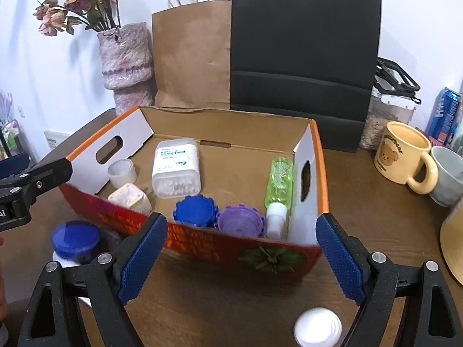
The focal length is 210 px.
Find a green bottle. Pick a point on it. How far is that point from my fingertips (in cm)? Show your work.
Where the fingertips would meet: at (244, 213), depth ≈ 12.9 cm
Green bottle: at (278, 199), depth ≈ 23.5 cm
Ahead = object depth - fingertip depth = 23.5 - 12.9 = 10.6 cm
Right of the fingertips ≈ 4.0 cm
Down from the fingertips ≈ 1.3 cm
Total distance = √(ahead² + right² + down²) = √(10.6² + 4.0² + 1.3²) = 11.4 cm
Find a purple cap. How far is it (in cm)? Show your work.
Pixel: (240, 220)
Opposite edges: (216, 216), (265, 223)
Span in pixels = √((265 - 216)² + (223 - 216)²) = 49 px
Physical span ≈ 5.2 cm
Depth = focal length · physical span / span in pixels = 210 · 5.2 / 49 = 22.3 cm
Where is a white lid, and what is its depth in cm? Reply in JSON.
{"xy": [318, 328], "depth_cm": 12.1}
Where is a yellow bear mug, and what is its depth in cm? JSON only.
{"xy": [402, 152], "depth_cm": 26.1}
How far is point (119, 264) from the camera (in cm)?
6.3
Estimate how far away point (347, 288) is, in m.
0.066
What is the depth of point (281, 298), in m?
0.162
